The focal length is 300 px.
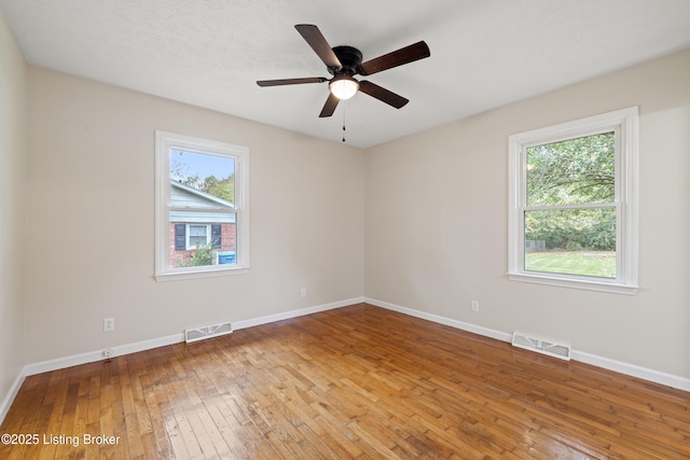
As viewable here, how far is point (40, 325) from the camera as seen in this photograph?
2.62 meters

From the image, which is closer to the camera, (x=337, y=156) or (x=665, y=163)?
(x=665, y=163)

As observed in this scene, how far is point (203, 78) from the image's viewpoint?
2795 mm

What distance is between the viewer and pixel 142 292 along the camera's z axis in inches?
123

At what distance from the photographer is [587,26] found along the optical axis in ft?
6.86

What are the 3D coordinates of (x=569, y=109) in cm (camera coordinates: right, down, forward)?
(223, -120, 295)

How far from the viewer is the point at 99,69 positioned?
2654 mm

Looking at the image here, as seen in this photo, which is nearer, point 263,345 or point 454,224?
point 263,345

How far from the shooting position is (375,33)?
217 cm

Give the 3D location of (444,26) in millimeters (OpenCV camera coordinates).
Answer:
(706, -1442, 2104)

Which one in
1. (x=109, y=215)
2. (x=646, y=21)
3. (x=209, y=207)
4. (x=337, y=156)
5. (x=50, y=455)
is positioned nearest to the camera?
(x=50, y=455)

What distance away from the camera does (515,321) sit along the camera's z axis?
3.33m

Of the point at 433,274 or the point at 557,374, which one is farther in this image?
the point at 433,274

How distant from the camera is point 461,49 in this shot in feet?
7.72

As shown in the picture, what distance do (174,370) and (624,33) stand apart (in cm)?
452

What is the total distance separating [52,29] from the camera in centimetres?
215

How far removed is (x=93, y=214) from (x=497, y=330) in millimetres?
4452

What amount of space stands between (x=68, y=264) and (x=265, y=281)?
2009mm

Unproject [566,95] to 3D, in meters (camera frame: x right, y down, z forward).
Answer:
(2.21, -1.35, 2.97)

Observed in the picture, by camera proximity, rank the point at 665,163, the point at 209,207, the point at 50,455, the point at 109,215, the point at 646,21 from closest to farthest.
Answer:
the point at 50,455, the point at 646,21, the point at 665,163, the point at 109,215, the point at 209,207

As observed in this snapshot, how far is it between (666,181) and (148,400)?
4.46m

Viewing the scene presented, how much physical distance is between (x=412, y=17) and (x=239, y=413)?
9.75 ft

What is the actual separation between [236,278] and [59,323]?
5.39 feet
